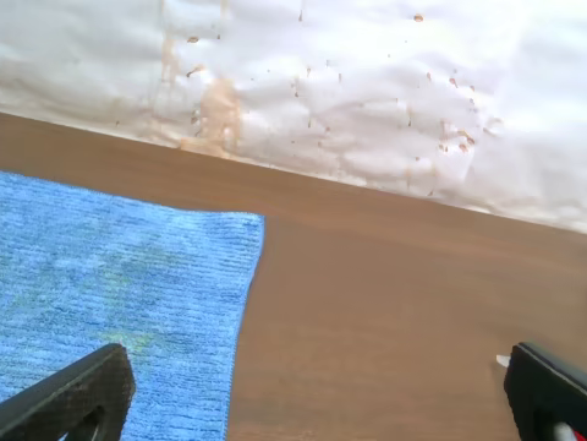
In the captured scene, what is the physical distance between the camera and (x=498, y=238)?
1.841ft

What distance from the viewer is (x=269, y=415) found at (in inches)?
10.44

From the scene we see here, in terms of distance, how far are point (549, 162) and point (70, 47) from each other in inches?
28.45

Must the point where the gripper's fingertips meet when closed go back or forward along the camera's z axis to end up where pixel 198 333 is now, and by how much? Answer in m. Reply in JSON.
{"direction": "forward", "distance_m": 0.214}

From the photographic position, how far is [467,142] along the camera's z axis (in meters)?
0.59

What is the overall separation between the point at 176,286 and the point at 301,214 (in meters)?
0.20

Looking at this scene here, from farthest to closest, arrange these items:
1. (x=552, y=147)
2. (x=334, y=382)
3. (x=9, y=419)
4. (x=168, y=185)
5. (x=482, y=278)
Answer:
(x=552, y=147)
(x=168, y=185)
(x=482, y=278)
(x=334, y=382)
(x=9, y=419)

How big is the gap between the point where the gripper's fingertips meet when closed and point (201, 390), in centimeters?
20.2

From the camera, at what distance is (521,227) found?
613 millimetres

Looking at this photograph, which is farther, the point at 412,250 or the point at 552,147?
the point at 552,147

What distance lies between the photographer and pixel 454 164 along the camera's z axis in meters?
0.61

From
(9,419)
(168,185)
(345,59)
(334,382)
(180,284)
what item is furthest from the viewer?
(345,59)

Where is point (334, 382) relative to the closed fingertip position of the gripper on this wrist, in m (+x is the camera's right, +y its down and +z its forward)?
(0.027, 0.087, 0.202)

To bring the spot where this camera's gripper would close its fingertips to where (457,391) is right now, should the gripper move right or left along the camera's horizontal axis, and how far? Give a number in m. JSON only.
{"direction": "right", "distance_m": 0.128}

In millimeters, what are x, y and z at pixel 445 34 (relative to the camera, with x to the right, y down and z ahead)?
(206, -250, 526)

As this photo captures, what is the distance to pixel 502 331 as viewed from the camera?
0.39m

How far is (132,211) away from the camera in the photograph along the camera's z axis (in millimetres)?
435

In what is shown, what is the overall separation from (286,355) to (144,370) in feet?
0.34

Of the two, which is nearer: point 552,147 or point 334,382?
point 334,382

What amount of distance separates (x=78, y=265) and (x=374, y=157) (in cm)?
42.6

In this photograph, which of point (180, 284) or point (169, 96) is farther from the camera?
point (169, 96)

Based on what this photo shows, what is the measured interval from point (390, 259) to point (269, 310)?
17.8 cm

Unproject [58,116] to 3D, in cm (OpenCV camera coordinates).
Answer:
(-34.7, -15.3, 59.7)

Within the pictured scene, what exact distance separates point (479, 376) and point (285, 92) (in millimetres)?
430

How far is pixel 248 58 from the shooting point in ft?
1.80

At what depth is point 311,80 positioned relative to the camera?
22.02 inches

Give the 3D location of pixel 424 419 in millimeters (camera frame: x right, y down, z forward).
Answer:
(97, 146, 285)
